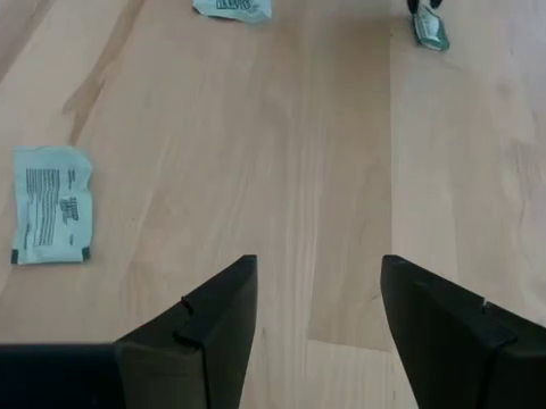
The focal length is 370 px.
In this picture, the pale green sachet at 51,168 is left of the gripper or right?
Left.
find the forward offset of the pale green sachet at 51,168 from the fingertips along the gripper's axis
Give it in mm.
79 mm.
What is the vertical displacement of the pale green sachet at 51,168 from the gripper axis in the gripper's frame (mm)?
Up by 10 mm.
